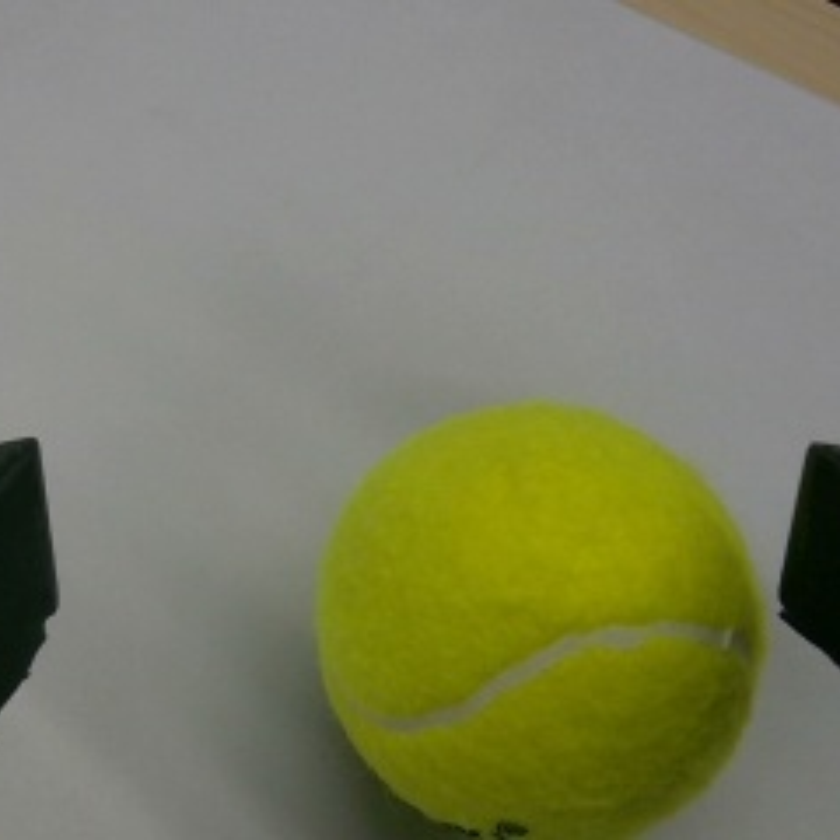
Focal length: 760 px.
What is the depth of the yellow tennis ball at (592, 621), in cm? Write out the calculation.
Physical size ≈ 5.6 cm
Opposite edges: (320, 621), (761, 621)
Apparent size = 761 − 320 = 441 px
Depth = focal length × physical size / apparent size = 760 × 5.6 / 441 = 9.7 cm
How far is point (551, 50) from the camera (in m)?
0.23
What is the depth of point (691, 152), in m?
0.22
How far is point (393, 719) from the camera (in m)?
0.10
